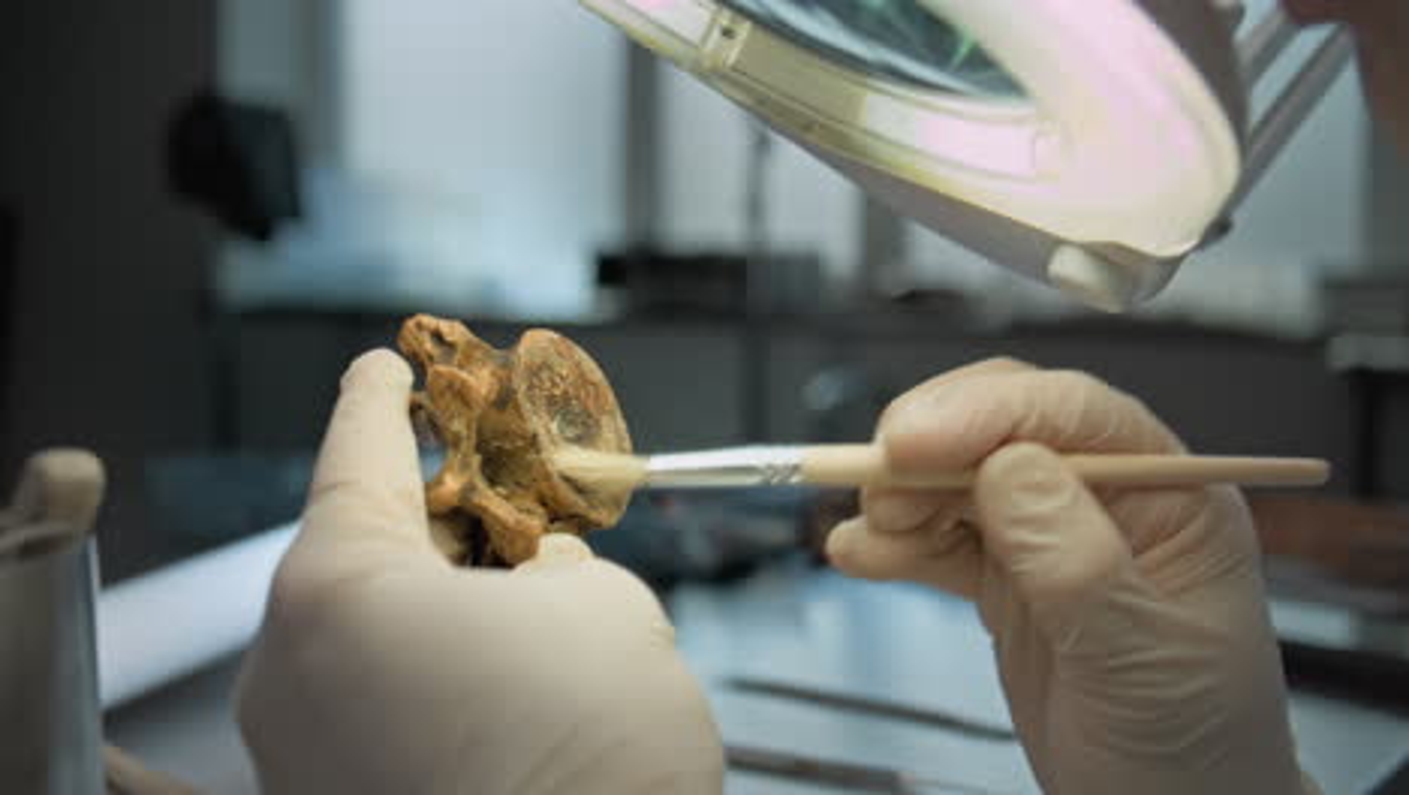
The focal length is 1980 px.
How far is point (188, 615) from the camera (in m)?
0.678
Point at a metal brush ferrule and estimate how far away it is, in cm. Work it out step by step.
Pixel: (727, 468)
Opposite edges: (648, 471), (799, 465)
Size in pixels = √((799 − 648)² + (471 − 465)²) = 151 px
Real size ≈ 3.8 cm
Distance = focal length × real size ÷ size in pixels = 1980 × 3.8 ÷ 151 = 49.8 cm
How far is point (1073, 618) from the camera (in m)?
0.504
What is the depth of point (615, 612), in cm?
46.1
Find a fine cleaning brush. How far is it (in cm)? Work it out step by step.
Pixel: (880, 471)
Opposite edges: (555, 465), (1326, 471)
Size in pixels = √((1326 − 555)² + (471 − 465)²) = 771 px
Real size ≈ 19.3 cm
Distance = focal length × real size ÷ size in pixels = 1980 × 19.3 ÷ 771 = 49.6 cm
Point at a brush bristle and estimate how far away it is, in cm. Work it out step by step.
Pixel: (600, 468)
Opposite edges: (555, 462), (645, 474)
Size in pixels = √((645 − 555)² + (474 − 462)²) = 91 px
Real size ≈ 2.5 cm
Distance = focal length × real size ÷ size in pixels = 1980 × 2.5 ÷ 91 = 54.4 cm
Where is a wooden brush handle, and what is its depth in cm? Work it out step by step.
Pixel: (1082, 465)
Opposite edges: (805, 471), (1329, 471)
Size in pixels = 1329 − 805 = 524 px
Real size ≈ 13.1 cm
Distance = focal length × real size ÷ size in pixels = 1980 × 13.1 ÷ 524 = 49.5 cm
